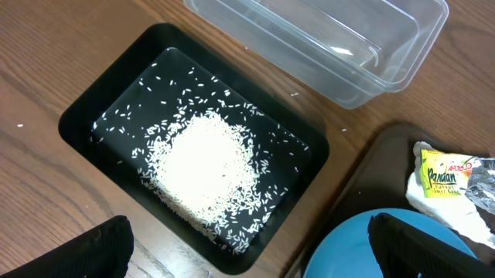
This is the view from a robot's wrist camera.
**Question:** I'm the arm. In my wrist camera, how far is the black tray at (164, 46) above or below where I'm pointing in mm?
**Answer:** 36 millimetres up.

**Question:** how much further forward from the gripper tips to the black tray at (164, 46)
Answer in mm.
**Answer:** 291 millimetres.

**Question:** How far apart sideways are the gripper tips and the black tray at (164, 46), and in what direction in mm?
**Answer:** 116 millimetres to the left.

